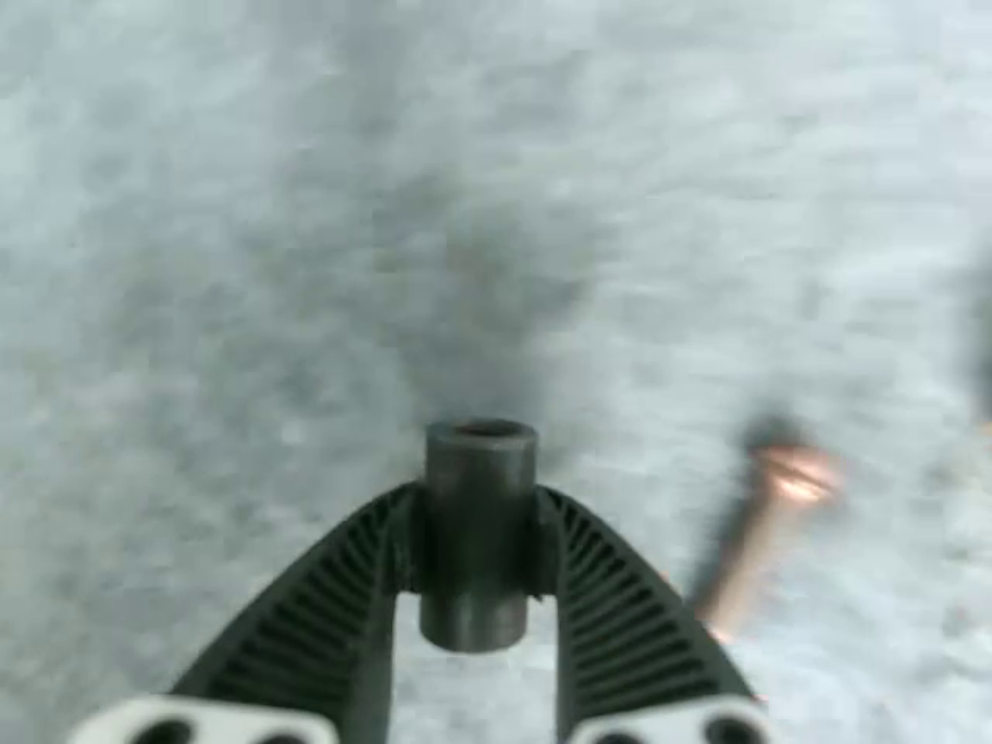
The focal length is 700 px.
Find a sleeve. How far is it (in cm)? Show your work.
Position in the image: (482, 473)
Edge pixels: (478, 652), (483, 421)
Size in pixels = √((483 - 478)² + (652 - 421)²) = 231 px
Actual size ≈ 3.9 cm
Depth = focal length × actual size / size in pixels = 700 × 3.9 / 231 = 11.8 cm
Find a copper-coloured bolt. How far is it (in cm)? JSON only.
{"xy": [768, 535], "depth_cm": 16.2}
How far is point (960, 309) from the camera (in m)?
0.17
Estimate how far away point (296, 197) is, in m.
0.17
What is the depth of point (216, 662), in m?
0.08
